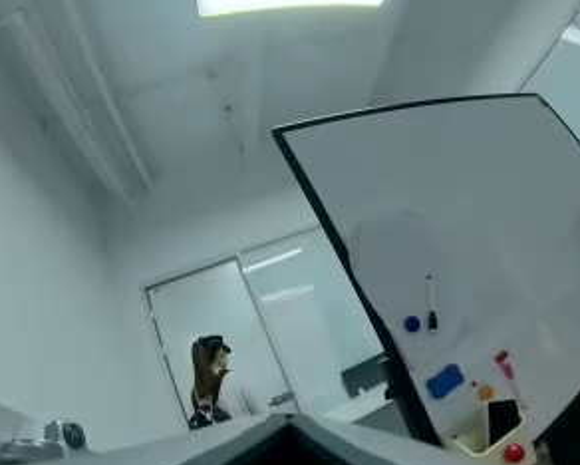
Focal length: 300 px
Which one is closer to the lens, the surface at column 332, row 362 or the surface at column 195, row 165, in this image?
It looks like the surface at column 332, row 362 is nearer.
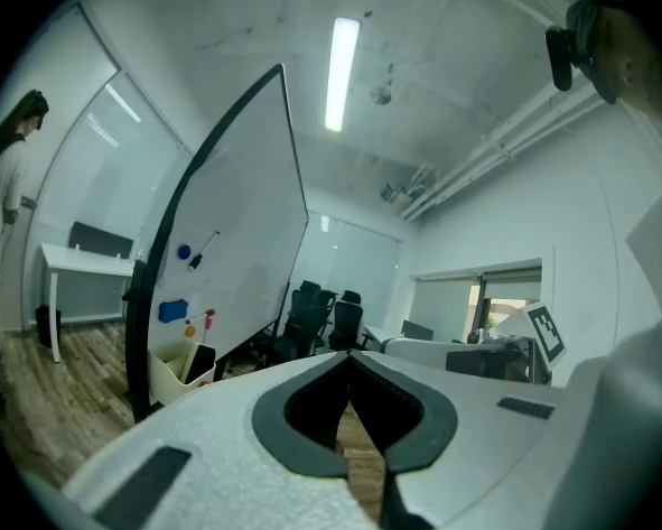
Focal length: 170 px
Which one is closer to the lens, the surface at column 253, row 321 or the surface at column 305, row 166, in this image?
It looks like the surface at column 253, row 321 is nearer.
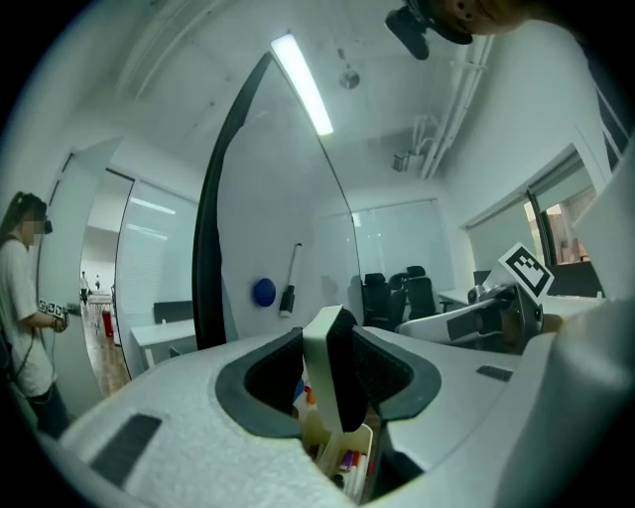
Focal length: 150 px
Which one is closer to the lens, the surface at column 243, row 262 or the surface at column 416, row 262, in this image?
It looks like the surface at column 243, row 262 is nearer.
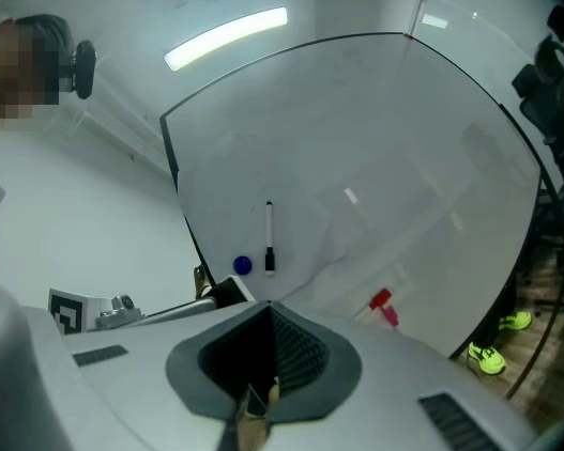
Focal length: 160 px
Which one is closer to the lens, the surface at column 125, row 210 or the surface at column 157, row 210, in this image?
It looks like the surface at column 125, row 210 is nearer.
